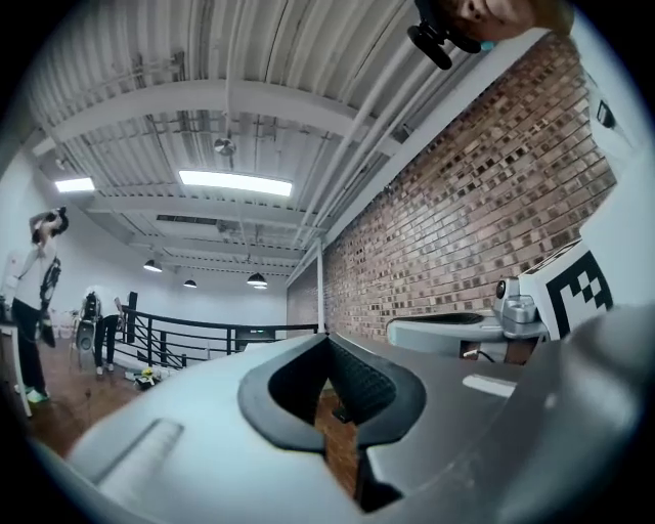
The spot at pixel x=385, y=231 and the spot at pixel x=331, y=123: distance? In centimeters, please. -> 110.8 cm
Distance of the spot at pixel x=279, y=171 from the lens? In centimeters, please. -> 192.7 cm
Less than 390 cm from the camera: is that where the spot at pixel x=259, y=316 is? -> No
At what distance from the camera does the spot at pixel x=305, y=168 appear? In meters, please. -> 1.920 m
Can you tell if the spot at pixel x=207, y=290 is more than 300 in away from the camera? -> No
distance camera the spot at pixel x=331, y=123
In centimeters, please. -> 106.4 cm
